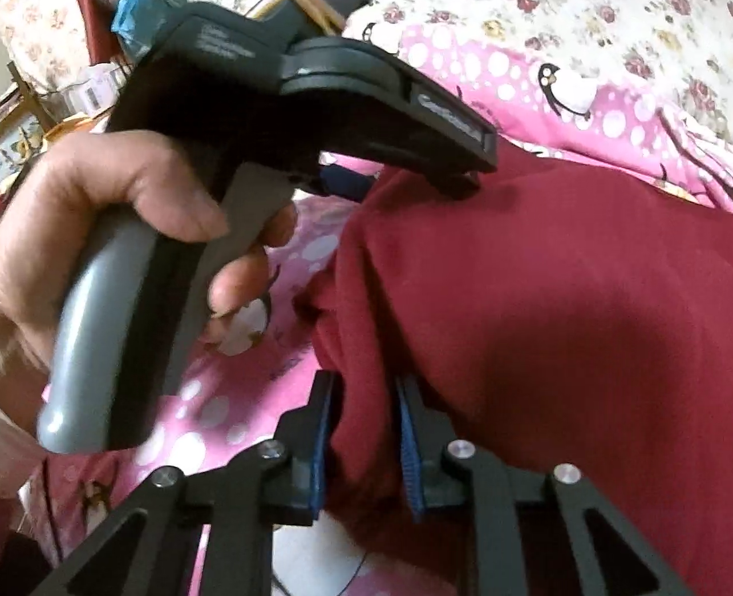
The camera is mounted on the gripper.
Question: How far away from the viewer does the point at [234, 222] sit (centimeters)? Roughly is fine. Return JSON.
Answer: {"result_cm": 11}

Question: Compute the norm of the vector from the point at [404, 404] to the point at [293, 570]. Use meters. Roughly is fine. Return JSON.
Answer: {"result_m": 0.08}

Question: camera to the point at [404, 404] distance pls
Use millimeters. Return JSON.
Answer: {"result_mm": 101}

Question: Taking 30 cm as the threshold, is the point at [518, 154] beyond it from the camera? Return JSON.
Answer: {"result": false}

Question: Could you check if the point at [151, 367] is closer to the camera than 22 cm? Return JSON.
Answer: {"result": true}

